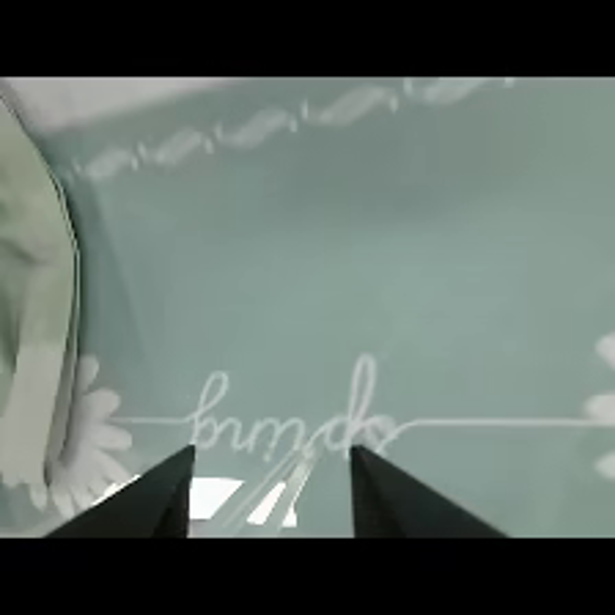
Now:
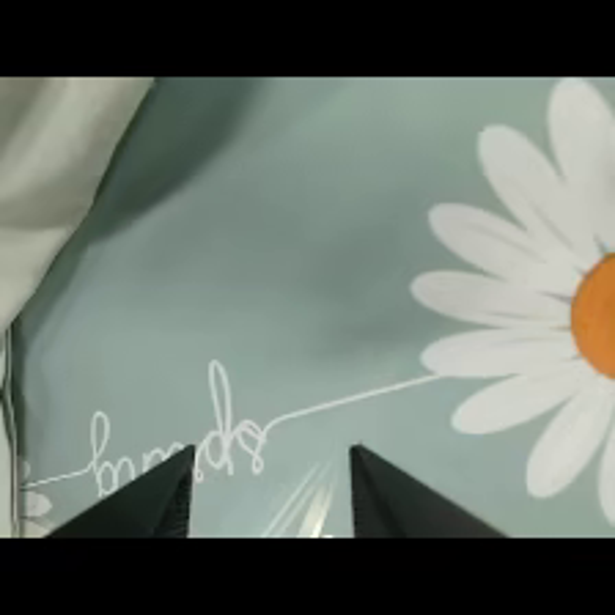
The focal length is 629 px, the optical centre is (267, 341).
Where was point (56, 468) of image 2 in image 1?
[149, 411]
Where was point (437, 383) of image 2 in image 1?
[599, 433]
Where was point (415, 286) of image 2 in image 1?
[611, 344]
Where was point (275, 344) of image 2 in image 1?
[437, 357]
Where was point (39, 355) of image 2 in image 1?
[165, 302]
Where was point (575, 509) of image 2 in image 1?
out of view
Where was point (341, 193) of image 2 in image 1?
[564, 239]
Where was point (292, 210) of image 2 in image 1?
[503, 240]
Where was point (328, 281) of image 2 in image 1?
[516, 315]
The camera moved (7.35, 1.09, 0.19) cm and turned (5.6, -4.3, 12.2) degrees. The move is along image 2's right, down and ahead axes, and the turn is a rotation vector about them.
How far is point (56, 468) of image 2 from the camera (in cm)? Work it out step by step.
Same point in image 1: (149, 411)
Lens distortion: small
Corrected for the turn = (149, 411) rotated by (-5.6, 4.3, -12.2) degrees = (219, 491)
Shift in x = 219 - 56 = 163 px
Pixels from centre = 219 - 267 = -48 px
Depth = (focal length * move right - pixels from centre * move ahead) / shift = (629 * 7.35 - (-48) * 0.19) / 163 = (4623.15 - (-9.12)) / 163 = 4632.27 / 163 = 28.4 cm
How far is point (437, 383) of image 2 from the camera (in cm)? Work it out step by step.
Same point in image 1: (599, 433)
Lens distortion: small
Corrected for the turn = (599, 433) rotated by (-5.6, 4.3, -12.2) degrees = (687, 420)
Shift in x = 687 - 437 = 250 px
Pixels from centre = 687 - 267 = 420 px
Depth = (focal length * move right - pixels from centre * move ahead) / shift = (629 * 7.35 - 420 * 0.19) / 250 = (4623.15 - 79.8) / 250 = 4543.35 / 250 = 18.2 cm
